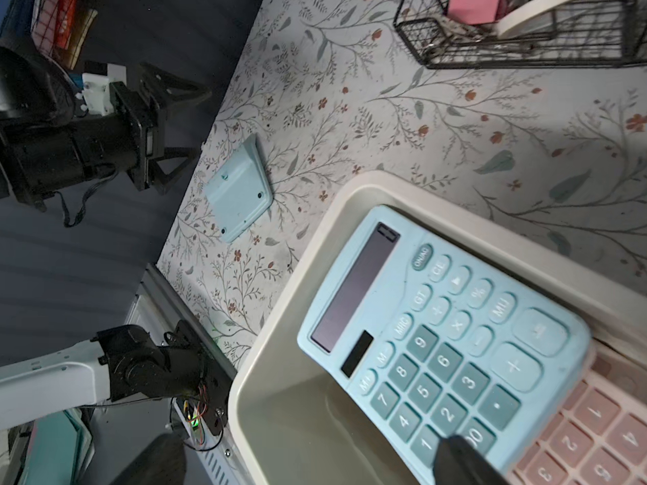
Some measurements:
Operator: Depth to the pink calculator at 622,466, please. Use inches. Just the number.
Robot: 6.7
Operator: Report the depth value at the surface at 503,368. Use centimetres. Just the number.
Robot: 18.8
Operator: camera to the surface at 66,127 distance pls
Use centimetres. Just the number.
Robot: 32.6
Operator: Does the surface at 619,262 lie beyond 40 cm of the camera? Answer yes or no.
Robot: No
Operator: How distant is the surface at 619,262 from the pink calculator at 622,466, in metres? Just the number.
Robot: 0.141
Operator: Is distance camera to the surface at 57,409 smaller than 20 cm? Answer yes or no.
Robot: No
